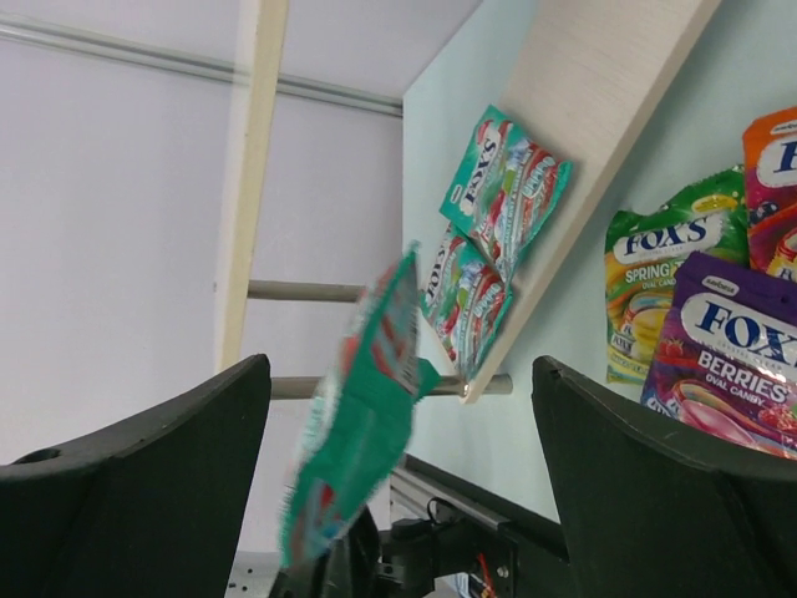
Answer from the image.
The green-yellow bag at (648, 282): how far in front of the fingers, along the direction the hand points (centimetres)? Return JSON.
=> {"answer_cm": 18.3}
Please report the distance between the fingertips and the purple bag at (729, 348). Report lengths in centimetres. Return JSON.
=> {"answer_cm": 27.1}
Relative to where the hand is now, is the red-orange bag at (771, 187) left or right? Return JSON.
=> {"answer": "right"}
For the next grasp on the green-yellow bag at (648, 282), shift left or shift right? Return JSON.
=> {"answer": "right"}
